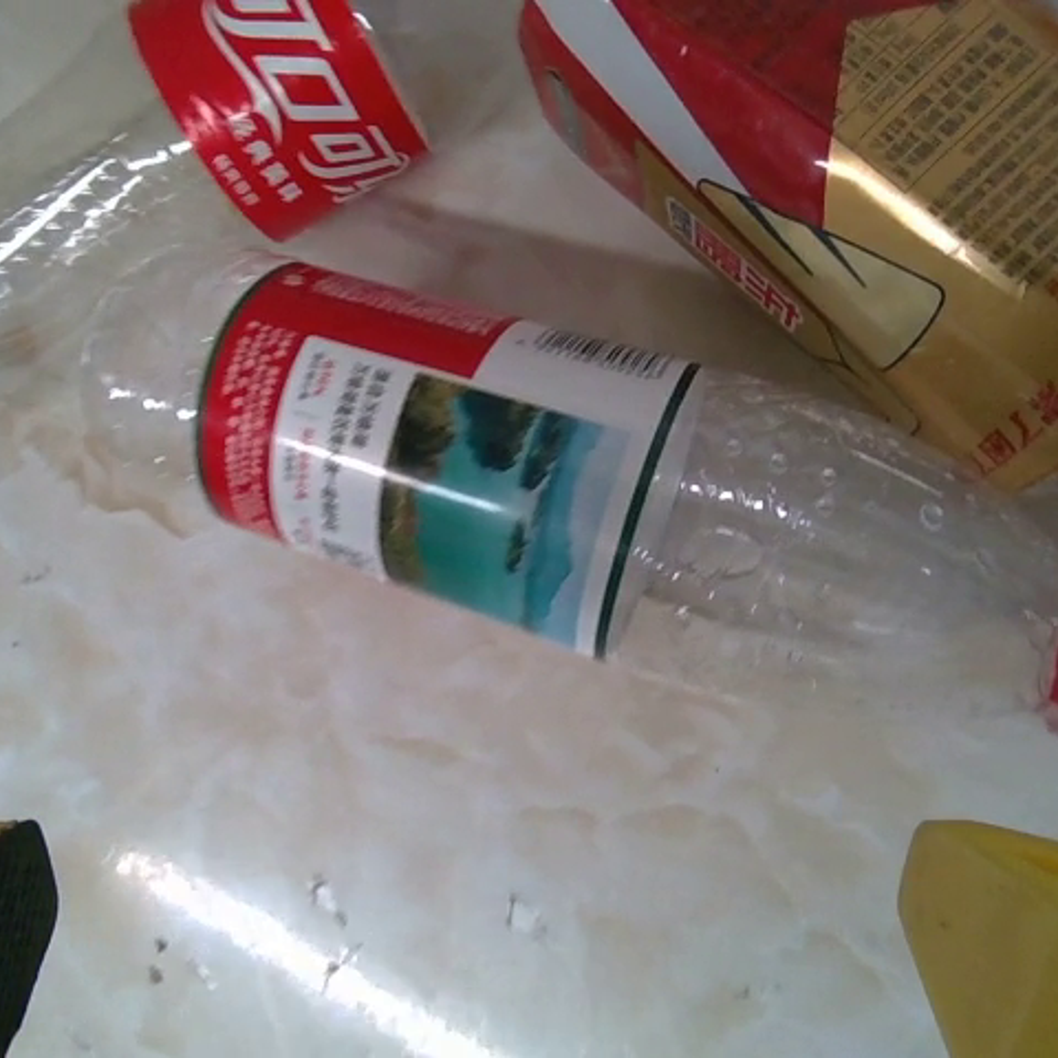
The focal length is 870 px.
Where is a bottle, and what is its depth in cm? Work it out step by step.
Location: (688, 523)
Opposite edges: (602, 656), (680, 361)
Apparent size = √((680 − 602)² + (656 − 361)²) = 305 px
Real size ≈ 5.7 cm
Depth = focal length × real size ÷ apparent size = 870 × 5.7 ÷ 305 = 16.3 cm
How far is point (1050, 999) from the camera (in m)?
0.071
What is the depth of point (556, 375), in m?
0.159
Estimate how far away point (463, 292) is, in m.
0.228
